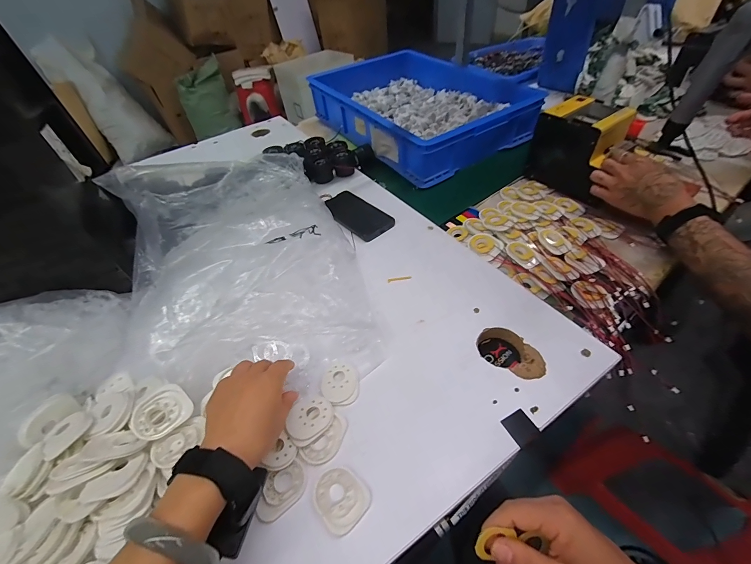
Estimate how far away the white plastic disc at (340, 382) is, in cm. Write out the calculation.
Edge pixels: (340, 363), (340, 406)
Real size across the line of sight ~ 5.4 cm
Apparent size = 406 - 363 = 43 px
Focal length ~ 320 px
Depth = focal length * real size / apparent size = 320 * 5.4 / 43 = 40.2 cm
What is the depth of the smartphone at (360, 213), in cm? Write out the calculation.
Edge pixels: (327, 199), (383, 233)
Real size across the line of sight ~ 13.4 cm
Apparent size = sqrt((383 - 327)**2 + (233 - 199)**2) = 66 px
Depth = focal length * real size / apparent size = 320 * 13.4 / 66 = 65.0 cm
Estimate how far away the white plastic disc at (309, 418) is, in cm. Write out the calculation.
Edge pixels: (289, 436), (330, 402)
Real size across the line of sight ~ 6.3 cm
Apparent size = sqrt((330 - 289)**2 + (436 - 402)**2) = 53 px
Depth = focal length * real size / apparent size = 320 * 6.3 / 53 = 38.0 cm
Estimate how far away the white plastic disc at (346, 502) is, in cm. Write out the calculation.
Edge pixels: (365, 483), (326, 529)
Real size across the line of sight ~ 6.1 cm
Apparent size = sqrt((365 - 326)**2 + (529 - 483)**2) = 60 px
Depth = focal length * real size / apparent size = 320 * 6.1 / 60 = 32.5 cm
